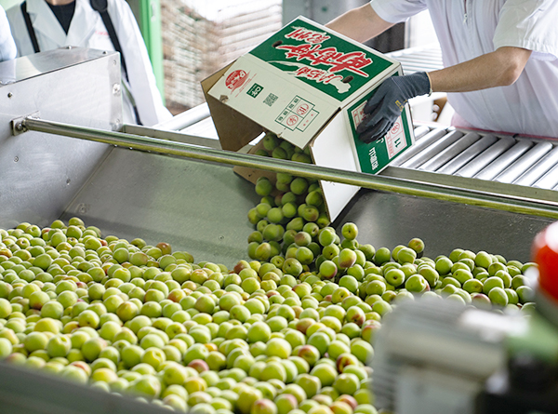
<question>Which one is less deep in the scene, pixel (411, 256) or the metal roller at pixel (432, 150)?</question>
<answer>pixel (411, 256)</answer>
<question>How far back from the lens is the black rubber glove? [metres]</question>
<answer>1.8 metres</answer>
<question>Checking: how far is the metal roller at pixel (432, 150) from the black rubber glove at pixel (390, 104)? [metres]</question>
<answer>0.3 metres</answer>
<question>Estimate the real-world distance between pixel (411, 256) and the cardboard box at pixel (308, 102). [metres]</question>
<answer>0.4 metres</answer>
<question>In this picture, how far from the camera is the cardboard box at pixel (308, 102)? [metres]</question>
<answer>1.7 metres</answer>
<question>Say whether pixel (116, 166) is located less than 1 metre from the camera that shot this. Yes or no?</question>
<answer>no</answer>
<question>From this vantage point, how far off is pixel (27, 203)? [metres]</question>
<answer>1.9 metres</answer>
